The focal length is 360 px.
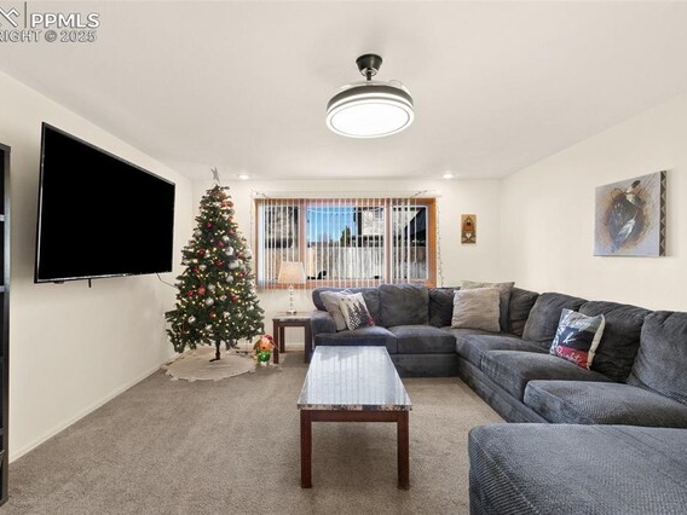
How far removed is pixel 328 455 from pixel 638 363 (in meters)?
2.14

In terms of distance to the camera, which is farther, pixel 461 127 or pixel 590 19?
pixel 461 127

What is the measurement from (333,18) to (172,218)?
2.66 metres

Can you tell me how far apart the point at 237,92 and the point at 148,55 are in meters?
0.58

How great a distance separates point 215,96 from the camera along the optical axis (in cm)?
245

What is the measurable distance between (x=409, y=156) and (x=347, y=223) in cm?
148

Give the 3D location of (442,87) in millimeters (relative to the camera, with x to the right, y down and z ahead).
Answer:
(654, -1133, 2385)

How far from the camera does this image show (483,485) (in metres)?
1.52

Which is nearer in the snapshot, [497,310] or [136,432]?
[136,432]

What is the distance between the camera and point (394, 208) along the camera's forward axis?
5.16 m

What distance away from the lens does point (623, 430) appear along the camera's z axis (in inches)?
66.4

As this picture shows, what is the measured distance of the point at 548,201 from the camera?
4095 mm

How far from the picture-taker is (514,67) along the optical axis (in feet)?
7.03

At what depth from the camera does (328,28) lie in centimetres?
176

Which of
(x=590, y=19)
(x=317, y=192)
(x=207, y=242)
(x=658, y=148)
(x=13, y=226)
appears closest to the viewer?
(x=590, y=19)

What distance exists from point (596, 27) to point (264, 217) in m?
4.17

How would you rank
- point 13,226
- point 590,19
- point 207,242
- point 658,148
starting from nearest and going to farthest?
1. point 590,19
2. point 13,226
3. point 658,148
4. point 207,242

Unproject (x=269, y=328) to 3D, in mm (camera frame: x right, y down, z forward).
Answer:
(-1077, 1019, 5084)

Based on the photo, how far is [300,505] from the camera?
1.79m

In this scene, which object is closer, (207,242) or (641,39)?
(641,39)

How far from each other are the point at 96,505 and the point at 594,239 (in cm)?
416

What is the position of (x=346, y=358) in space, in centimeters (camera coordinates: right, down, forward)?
(2, 84, 297)

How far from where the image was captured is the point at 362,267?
5133 millimetres
